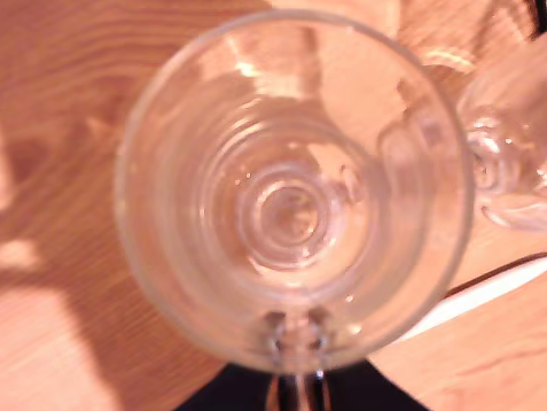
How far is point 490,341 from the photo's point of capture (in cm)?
22.7

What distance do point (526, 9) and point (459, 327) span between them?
13.9 cm

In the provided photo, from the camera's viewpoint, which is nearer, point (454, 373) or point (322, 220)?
point (322, 220)

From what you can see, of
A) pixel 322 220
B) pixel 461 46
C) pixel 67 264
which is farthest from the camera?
pixel 461 46

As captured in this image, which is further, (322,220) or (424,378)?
(424,378)

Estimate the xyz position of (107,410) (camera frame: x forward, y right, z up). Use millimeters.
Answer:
(200, -64, -79)

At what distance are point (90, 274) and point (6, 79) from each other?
0.077 m

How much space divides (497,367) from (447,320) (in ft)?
0.108

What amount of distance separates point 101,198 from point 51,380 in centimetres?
7.1

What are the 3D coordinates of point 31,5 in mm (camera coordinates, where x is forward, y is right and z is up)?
(192, -87, 72)

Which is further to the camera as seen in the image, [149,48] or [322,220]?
[149,48]

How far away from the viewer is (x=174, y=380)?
20.4 centimetres

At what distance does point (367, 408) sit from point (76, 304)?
0.144 meters

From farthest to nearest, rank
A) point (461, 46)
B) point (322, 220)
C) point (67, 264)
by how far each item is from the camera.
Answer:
point (461, 46) → point (67, 264) → point (322, 220)

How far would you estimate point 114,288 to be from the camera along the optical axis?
0.199m

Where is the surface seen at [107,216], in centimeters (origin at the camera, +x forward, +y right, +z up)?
(19.8, -6.3, -0.4)

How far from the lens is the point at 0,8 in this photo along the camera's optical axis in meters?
0.190

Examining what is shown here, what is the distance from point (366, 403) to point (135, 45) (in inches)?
6.31

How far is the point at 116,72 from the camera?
19.7cm

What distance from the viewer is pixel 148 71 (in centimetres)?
19.9

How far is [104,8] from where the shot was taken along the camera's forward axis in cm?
19.6

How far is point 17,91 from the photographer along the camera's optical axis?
0.192 meters

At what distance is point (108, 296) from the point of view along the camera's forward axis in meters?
0.199
